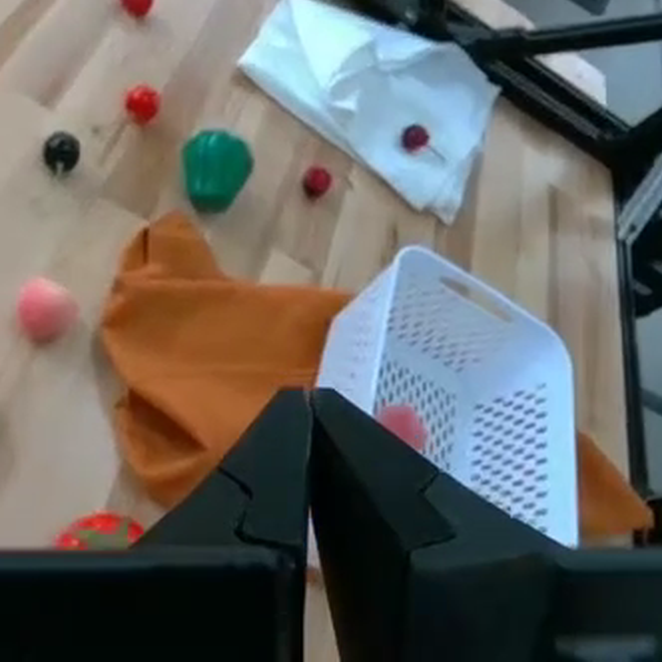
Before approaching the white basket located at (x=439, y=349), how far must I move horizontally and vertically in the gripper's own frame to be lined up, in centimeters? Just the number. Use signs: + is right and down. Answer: 12.0, 13.4
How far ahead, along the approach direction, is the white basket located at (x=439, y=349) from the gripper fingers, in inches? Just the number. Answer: 13.3
